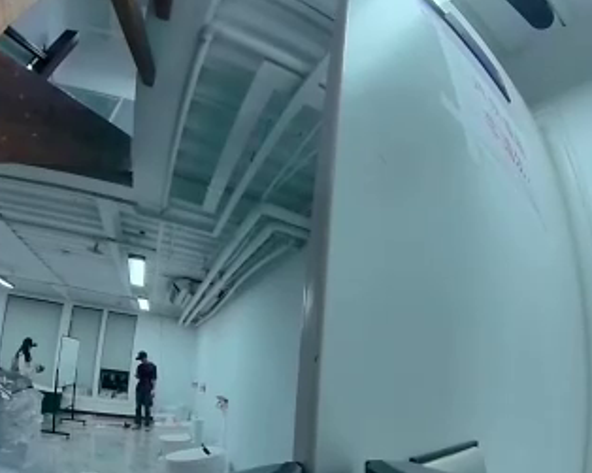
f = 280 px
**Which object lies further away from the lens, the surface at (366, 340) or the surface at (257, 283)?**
the surface at (257, 283)

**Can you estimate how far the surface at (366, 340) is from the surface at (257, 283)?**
3.20 meters

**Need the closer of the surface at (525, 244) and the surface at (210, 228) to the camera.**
the surface at (525, 244)

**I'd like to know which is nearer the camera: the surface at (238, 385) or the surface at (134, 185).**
the surface at (134, 185)

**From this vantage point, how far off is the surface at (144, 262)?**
3.11 meters

